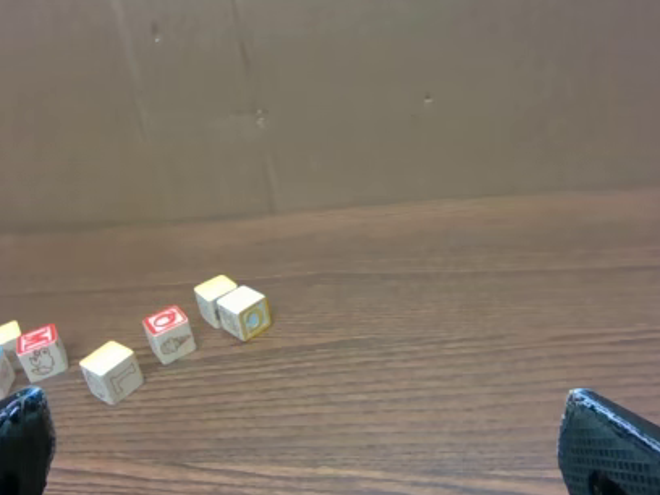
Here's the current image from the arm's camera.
the block @ [110, 371] camera distance = 37.6 cm.
the block @ [110, 371] - width = 4.0 cm.
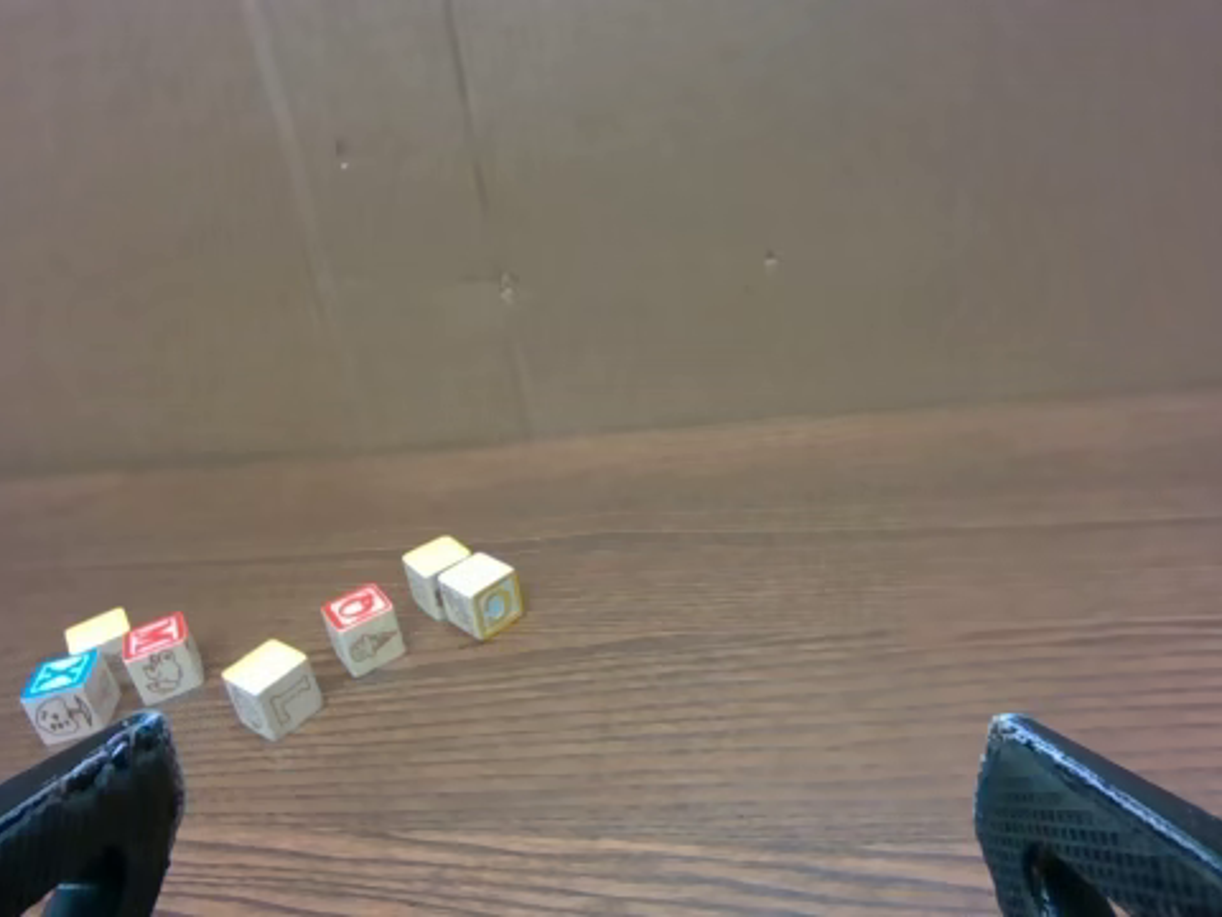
the block @ [271, 686] camera distance = 37.6 cm.
